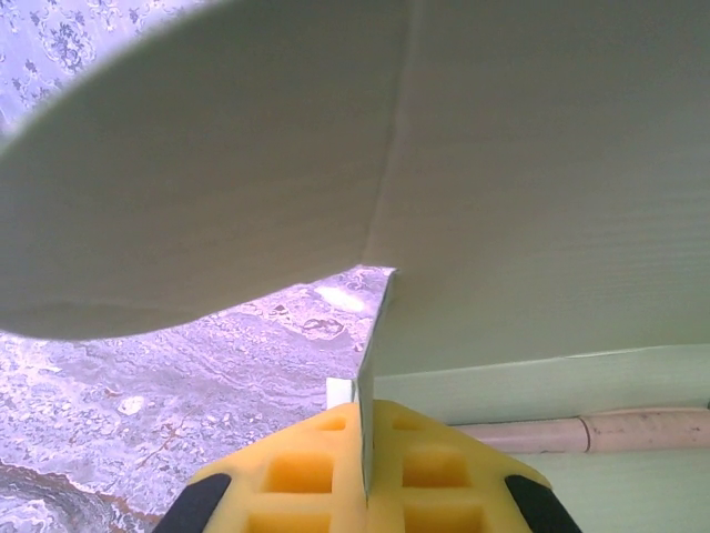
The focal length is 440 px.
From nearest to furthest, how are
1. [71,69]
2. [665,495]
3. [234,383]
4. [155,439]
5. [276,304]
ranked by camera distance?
[665,495] → [155,439] → [234,383] → [276,304] → [71,69]

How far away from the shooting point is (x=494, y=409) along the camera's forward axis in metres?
0.182

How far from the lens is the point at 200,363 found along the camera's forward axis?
0.210 meters

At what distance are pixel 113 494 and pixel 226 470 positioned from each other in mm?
129

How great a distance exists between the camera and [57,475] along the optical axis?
0.165 metres

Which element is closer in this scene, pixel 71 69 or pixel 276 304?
pixel 276 304

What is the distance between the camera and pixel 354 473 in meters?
0.063

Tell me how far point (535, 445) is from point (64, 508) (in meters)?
0.178

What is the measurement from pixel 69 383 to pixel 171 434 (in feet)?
0.214

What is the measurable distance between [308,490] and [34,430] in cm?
17.3

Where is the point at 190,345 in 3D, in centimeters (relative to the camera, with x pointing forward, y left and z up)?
(22.1, 8.7, -4.0)

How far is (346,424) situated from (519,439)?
120 millimetres

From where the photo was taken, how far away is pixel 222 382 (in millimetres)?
201

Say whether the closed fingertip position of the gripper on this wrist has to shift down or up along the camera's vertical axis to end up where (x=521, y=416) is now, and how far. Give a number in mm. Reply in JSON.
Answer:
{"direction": "down", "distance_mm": 28}

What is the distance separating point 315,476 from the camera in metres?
0.072

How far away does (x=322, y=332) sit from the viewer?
0.225 meters

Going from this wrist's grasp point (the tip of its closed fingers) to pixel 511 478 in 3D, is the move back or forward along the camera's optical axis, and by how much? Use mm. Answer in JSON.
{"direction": "back", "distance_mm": 32}

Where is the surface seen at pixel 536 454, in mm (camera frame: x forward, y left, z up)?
(174, -71, -76)

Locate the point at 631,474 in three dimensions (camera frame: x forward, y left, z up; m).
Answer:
(0.164, -0.103, -0.079)

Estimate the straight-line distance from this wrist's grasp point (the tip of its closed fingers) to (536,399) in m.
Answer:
0.118

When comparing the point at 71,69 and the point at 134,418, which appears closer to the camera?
the point at 134,418

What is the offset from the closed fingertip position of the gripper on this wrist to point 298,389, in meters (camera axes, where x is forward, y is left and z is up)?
(0.103, 0.029, -0.020)

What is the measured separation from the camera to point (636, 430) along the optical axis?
171 millimetres

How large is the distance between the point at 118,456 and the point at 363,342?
11.5cm

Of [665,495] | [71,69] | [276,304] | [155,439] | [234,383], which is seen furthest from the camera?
[71,69]

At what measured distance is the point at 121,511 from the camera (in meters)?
0.153
